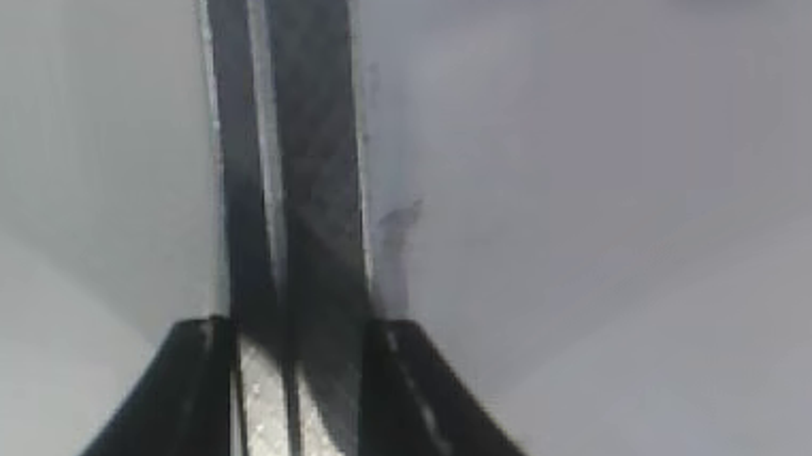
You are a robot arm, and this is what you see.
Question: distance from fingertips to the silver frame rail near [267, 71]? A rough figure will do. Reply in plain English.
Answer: Distance from the claw tips to the silver frame rail near [267, 71] is estimated at 4 centimetres.

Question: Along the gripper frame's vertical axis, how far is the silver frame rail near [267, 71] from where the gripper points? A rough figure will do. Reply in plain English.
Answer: The up/down move of the end effector in its own frame that lines it up with the silver frame rail near [267, 71] is 3 centimetres up.

